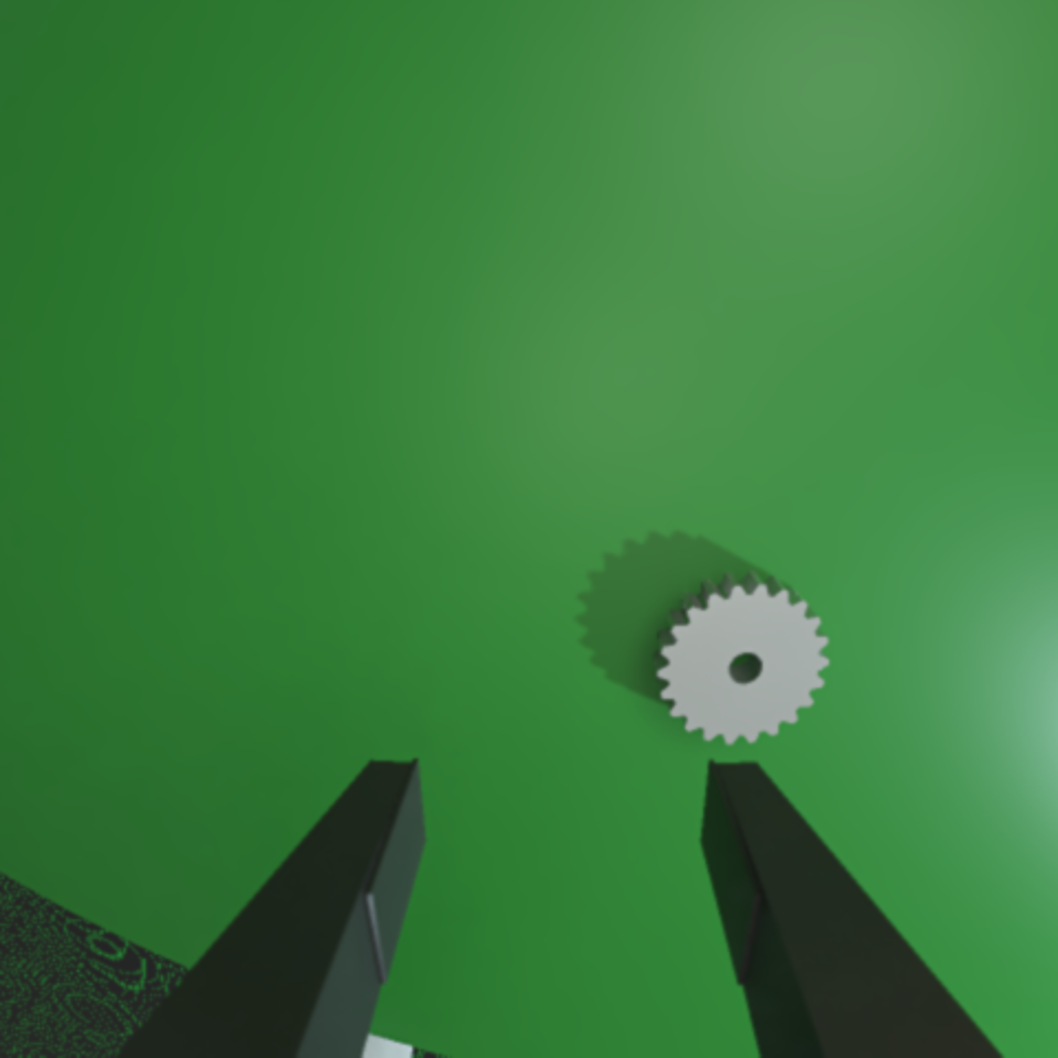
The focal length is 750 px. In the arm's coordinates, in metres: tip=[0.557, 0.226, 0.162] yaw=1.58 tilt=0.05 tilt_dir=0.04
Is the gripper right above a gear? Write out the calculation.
Gear: at (752, 682)
Where the gripper would land: (563, 578)
Gap right in the picture ≈ 0.057 m
Gap up in the picture ≈ -0.029 m
Picture right, in the arm's axes = (cos(yaw), sin(yaw)) = (cos(1.58), sin(1.58)) = (-0.009, 1.000)
Picture up, in the arm's axes = (-sin(yaw), cos(yaw)) = (-1.000, -0.009)
Move = gap right * picture right + gap up * picture up = 0.057 * (-0.009, 1.000) + (-0.029) * (-1.000, -0.009) = (0.028, 0.057) m
Target = tip + move = (0.557, 0.226) + (0.028, 0.057) = (0.585, 0.283) m
Length of the move = sqrt(0.028^2 + 0.057^2) = 0.064 m
Lined up (within 0.02 m)? 0.064 >= 0.02, so no
